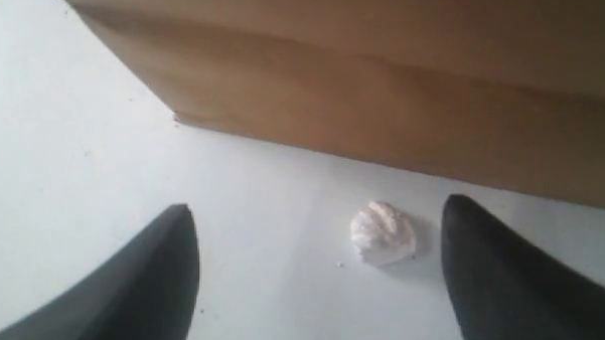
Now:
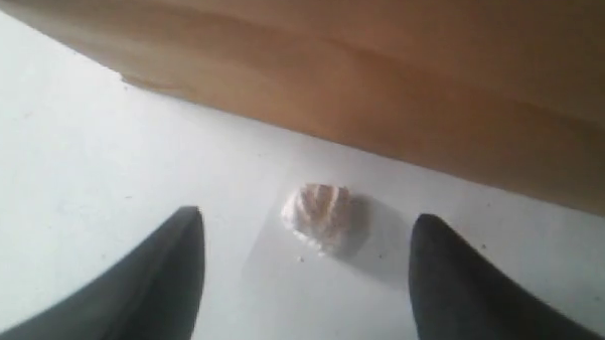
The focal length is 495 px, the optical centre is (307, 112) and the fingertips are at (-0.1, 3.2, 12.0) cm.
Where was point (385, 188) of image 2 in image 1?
[430, 204]
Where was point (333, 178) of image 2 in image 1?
[376, 198]
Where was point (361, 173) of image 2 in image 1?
[401, 191]
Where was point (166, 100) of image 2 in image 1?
[211, 134]
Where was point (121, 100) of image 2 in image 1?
[171, 136]
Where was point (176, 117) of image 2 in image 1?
[223, 149]
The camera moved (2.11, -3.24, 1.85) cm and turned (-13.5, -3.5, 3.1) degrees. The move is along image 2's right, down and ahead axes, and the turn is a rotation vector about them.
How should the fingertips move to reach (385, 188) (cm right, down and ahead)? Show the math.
Match in image 1: (430, 204)
Lens distortion: small
With the camera's turn undone = (430, 204) rotated by (13.5, 3.5, -3.1) degrees = (462, 79)
Disparity in y = 79 - 188 = -109 px
Pixels from centre = 79 - 112 = -33 px
Depth = (focal length × move down - pixels from centre × move ahead) / disparity = (495 × (-3.24) - (-33) × 1.85) / (-109) = (-1603.8 - (-61.05)) / (-109) = -1542.75 / (-109) = 14.2 cm
Right of the camera = (x - centre x) × depth / focal length = (385 - 307) × 14.2 / 495 = 2.2 cm
Down from the camera = (y - centre y) × depth / focal length = (188 - 112) × 14.2 / 495 = 2.2 cm
Offset = (right, down, depth) - fingertips = (2.2, 2.2, 14.2) - (-0.1, 3.2, 12.0) = (2.3, -1.0, 2.2) cm
Between the fingers? no
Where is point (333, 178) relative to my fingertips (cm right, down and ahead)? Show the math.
Match in image 1: (376, 198)
Lens distortion: small
With the camera's turn undone = (376, 198) rotated by (13.5, 3.5, -3.1) degrees = (408, 76)
Disparity in y = 76 - 178 = -102 px
Pixels from centre = 76 - 112 = -36 px
Depth = (focal length × move down - pixels from centre × move ahead) / disparity = (495 × (-3.24) - (-36) × 1.85) / (-102) = (-1603.8 - (-66.6)) / (-102) = -1537.2 / (-102) = 15.1 cm
Right of the camera = (x - centre x) × depth / focal length = (333 - 307) × 15.1 / 495 = 0.8 cm
Down from the camera = (y - centre y) × depth / focal length = (178 - 112) × 15.1 / 495 = 2.0 cm
Offset = (right, down, depth) - fingertips = (0.8, 2.0, 15.1) - (-0.1, 3.2, 12.0) = (0.9, -1.2, 3.1) cm
Between the fingers? no
